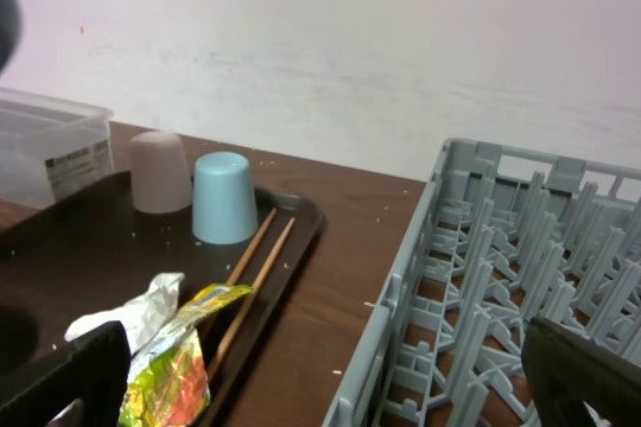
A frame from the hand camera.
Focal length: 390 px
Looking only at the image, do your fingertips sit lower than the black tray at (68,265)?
yes
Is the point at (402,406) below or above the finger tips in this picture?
below
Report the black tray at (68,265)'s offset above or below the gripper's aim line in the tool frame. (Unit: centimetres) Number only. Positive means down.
13.2
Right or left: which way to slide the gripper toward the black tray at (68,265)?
left
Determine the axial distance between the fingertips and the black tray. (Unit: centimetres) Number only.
24.5
